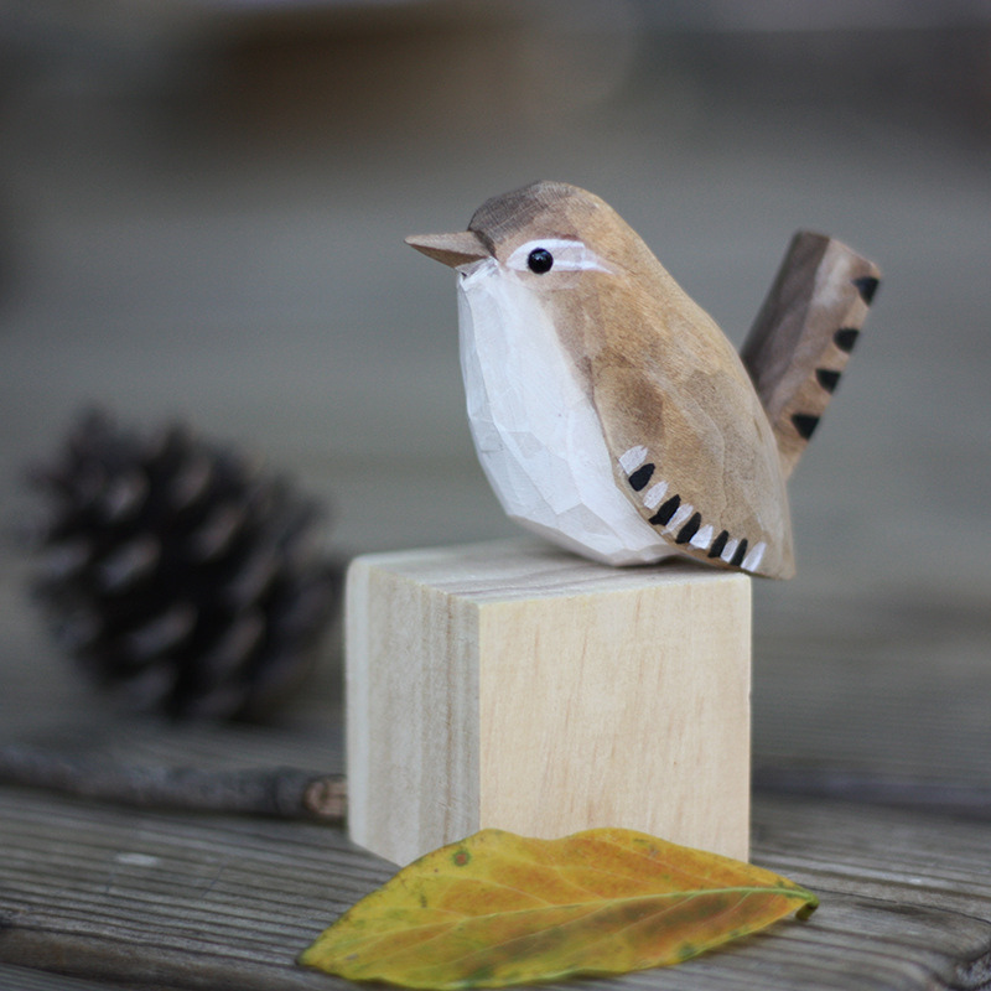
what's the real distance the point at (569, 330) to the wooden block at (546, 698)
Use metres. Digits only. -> 0.058
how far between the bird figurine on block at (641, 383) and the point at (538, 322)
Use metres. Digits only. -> 0.019
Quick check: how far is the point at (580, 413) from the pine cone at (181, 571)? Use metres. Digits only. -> 0.116
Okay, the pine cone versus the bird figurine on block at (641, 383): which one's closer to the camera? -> bird figurine on block
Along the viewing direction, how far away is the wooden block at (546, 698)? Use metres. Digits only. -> 0.310
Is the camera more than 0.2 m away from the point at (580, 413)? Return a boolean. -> True
